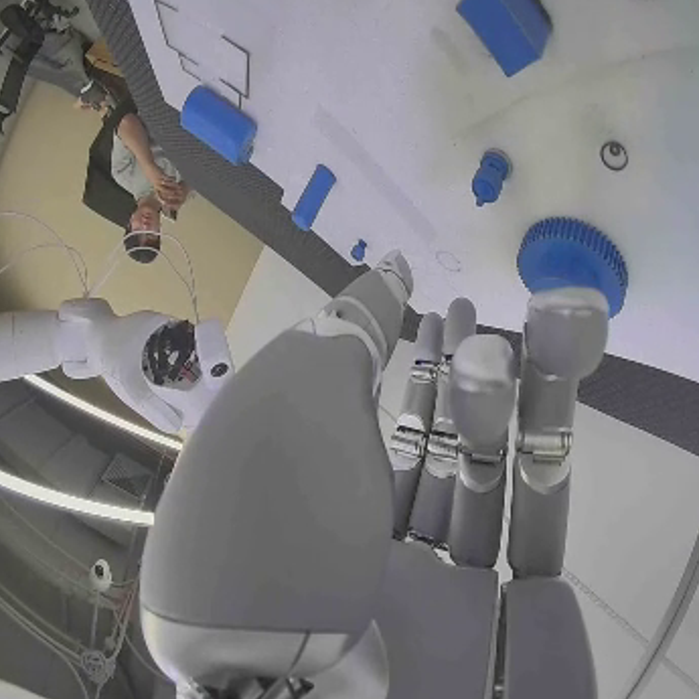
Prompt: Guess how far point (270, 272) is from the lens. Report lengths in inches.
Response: 60.9 in

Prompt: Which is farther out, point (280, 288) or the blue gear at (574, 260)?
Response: point (280, 288)

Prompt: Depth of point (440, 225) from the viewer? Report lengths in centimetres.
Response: 17.9 cm

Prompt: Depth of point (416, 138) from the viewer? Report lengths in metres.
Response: 0.126 m

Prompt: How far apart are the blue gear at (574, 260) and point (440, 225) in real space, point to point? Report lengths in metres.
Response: 0.094 m

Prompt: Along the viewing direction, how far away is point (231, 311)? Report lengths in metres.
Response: 1.621 m

